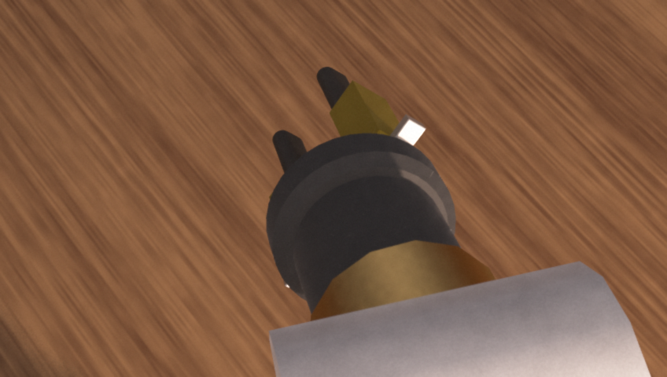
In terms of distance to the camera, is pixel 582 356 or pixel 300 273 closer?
pixel 582 356

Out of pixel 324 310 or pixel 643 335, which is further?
pixel 643 335

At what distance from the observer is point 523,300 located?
1.331ft

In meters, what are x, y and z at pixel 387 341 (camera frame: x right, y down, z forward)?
(0.018, 0.050, 0.397)

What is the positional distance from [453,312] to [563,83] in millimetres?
588

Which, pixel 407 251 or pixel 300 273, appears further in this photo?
pixel 300 273

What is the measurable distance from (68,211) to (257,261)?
149mm

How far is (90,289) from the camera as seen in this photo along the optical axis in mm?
882

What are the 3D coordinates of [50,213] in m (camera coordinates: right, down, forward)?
(-0.212, 0.019, 0.913)

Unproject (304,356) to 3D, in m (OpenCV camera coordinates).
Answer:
(-0.010, 0.055, 0.396)

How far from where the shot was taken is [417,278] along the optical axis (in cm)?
44.5

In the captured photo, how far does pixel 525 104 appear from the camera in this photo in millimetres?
953

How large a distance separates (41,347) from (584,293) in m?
0.55

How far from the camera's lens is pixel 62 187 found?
0.92 m

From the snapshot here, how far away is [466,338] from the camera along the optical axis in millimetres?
394

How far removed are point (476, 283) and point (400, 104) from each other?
1.692 ft

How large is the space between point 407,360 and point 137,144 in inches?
23.04

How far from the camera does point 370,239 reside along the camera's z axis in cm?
48.2

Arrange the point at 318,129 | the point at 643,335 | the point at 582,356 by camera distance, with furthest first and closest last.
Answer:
the point at 318,129 > the point at 643,335 > the point at 582,356

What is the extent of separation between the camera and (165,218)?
2.982ft

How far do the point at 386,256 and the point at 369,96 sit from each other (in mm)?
153

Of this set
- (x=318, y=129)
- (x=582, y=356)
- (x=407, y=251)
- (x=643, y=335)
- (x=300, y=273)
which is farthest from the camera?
(x=318, y=129)

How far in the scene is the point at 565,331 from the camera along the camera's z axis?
392mm
